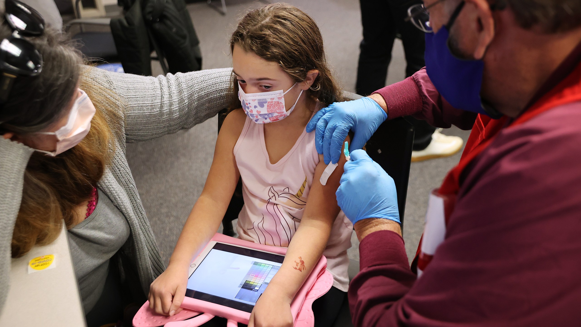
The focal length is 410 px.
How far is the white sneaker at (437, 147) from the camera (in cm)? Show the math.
Edge pixels: (412, 150), (463, 142)
True size across the view ≈ 32.6 cm
Size in pixels = √((463 - 412)² + (150 - 142)²) = 52 px
Distance from the camera = focal length × true size / size in pixels = 410 × 32.6 / 52 = 257.0 cm
